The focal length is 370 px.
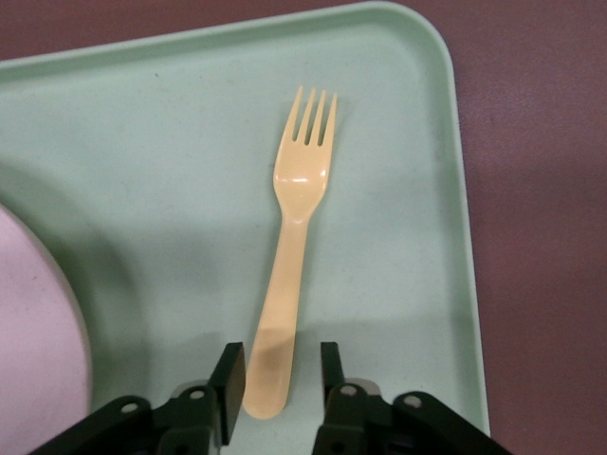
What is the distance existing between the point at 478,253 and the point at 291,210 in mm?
95

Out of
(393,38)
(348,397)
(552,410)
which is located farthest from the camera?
(552,410)

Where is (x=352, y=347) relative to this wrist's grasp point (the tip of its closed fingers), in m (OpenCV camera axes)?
(0.034, -0.001, 0.019)

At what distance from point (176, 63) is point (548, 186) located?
0.187m

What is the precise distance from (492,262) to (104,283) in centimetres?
19.3

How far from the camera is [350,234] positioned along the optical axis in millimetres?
177

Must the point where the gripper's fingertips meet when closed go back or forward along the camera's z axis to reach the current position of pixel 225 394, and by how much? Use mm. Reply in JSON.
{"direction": "back", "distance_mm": 40}

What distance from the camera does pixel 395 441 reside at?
0.103 metres

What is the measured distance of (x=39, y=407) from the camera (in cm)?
18.4

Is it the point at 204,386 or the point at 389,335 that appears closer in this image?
the point at 204,386

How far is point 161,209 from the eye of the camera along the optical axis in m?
0.177

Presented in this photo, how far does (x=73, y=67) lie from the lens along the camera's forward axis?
0.541 feet

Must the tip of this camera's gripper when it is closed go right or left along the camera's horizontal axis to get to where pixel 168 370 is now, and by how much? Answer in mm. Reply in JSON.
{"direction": "left", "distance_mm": 59}

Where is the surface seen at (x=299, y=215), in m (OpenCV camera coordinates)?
(-0.003, -0.006, 0.170)

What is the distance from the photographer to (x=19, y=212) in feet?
0.585

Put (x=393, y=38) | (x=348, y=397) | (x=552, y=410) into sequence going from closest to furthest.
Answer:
1. (x=348, y=397)
2. (x=393, y=38)
3. (x=552, y=410)

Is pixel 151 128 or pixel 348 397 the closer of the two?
pixel 348 397

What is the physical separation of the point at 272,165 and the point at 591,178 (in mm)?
154

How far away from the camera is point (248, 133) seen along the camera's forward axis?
0.173m

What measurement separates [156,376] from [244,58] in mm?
163

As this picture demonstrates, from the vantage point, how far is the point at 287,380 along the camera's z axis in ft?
0.586

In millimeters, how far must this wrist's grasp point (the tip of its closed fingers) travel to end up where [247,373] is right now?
25

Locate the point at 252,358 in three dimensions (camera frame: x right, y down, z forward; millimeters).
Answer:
(-26, 63, 177)

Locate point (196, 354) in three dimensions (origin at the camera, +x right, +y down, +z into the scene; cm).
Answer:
(-5.5, 6.4, 18.4)

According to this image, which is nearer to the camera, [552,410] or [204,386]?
[204,386]

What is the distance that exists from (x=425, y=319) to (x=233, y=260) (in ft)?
0.323

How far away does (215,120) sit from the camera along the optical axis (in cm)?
17.2
